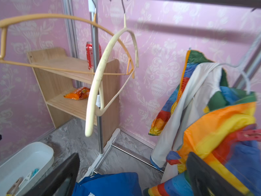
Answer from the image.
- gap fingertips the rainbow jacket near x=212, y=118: 17.8 cm
